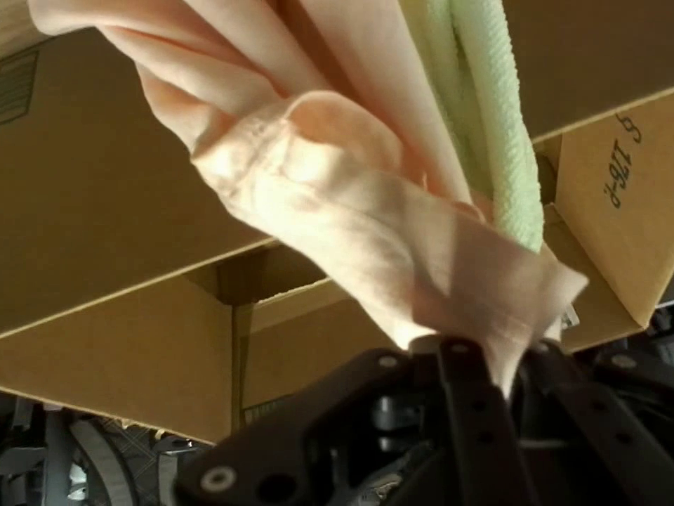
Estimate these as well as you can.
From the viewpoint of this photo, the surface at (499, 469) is 7.6 centimetres away.
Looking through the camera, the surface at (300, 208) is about 15.1 centimetres away.
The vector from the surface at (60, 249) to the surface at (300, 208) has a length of 21.8 centimetres.
